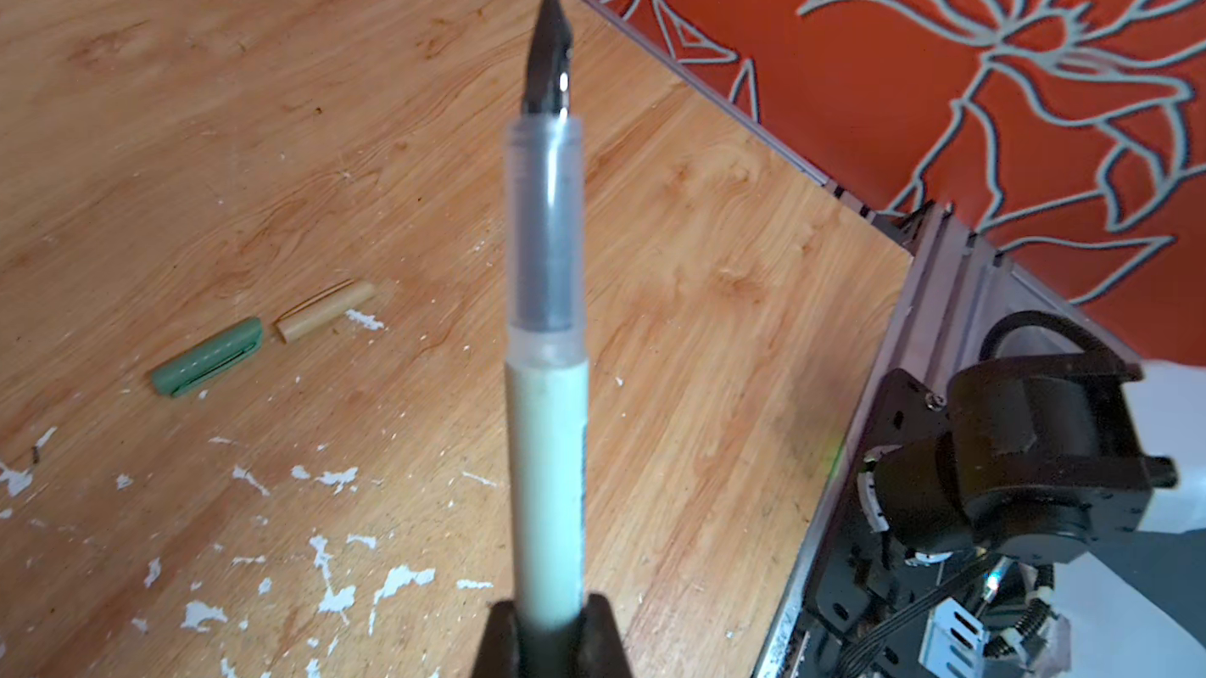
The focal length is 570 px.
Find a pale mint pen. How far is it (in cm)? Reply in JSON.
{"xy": [546, 362], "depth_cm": 7.9}
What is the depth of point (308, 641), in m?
0.268
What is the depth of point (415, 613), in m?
0.285
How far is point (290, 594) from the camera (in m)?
0.275
